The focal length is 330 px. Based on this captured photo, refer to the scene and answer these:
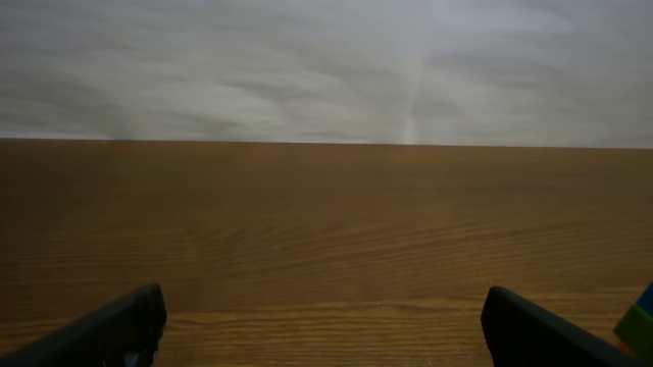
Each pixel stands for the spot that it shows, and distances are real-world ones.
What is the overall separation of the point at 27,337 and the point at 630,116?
3.369ft

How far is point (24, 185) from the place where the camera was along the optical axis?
1.467 feet

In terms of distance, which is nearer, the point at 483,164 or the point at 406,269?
the point at 406,269

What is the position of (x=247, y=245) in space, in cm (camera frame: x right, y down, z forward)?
(-8.3, 6.9, 37.6)

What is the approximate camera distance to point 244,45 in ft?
1.80

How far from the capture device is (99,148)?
1.830ft

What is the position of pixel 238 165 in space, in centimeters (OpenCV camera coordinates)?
(-13.4, -3.0, 53.8)

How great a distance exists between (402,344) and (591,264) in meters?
0.28

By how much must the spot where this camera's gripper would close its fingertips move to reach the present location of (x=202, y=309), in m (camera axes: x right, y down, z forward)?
(-0.106, 0.077, 0.199)

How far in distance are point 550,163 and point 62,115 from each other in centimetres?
89.8

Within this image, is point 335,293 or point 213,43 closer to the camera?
point 335,293

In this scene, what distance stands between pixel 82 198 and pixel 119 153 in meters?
0.14

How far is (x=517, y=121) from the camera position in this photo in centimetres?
67.3

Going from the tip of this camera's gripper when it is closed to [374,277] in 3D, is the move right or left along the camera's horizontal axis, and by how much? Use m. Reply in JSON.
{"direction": "right", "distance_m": 0.057}

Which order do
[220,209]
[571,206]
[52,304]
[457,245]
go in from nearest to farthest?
1. [52,304]
2. [457,245]
3. [220,209]
4. [571,206]

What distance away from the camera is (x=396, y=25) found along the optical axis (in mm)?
558

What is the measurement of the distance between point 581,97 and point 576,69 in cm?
6.3

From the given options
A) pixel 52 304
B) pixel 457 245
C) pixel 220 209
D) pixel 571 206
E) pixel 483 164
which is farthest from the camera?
pixel 483 164

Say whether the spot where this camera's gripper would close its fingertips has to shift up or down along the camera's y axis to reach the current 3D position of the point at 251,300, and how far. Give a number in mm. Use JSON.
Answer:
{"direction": "down", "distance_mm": 73}

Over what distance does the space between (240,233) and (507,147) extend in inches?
23.42

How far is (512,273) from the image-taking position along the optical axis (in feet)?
1.20

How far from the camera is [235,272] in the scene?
1.107 ft

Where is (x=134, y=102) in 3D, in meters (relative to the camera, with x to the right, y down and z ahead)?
(-0.324, -0.143, 0.571)

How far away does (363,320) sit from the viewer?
299mm

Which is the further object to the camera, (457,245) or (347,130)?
(347,130)

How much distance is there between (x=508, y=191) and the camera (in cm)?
53.0

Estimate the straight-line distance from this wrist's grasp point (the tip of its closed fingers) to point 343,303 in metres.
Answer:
0.23
